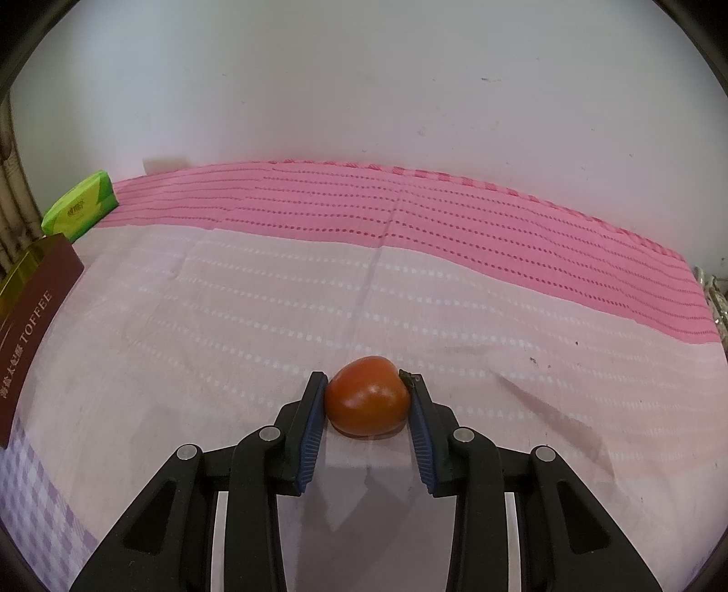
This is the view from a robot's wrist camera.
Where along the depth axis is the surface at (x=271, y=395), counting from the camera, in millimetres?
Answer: Approximately 124 millimetres.
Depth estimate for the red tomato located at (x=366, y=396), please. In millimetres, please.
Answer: Approximately 102 millimetres.
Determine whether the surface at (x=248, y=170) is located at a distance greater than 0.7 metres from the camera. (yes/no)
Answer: No.
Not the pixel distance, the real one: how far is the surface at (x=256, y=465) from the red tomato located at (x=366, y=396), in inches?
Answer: Approximately 2.0 inches.
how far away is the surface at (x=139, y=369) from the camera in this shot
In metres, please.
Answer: Approximately 0.127 metres.
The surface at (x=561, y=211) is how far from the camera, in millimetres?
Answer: Approximately 241 millimetres.
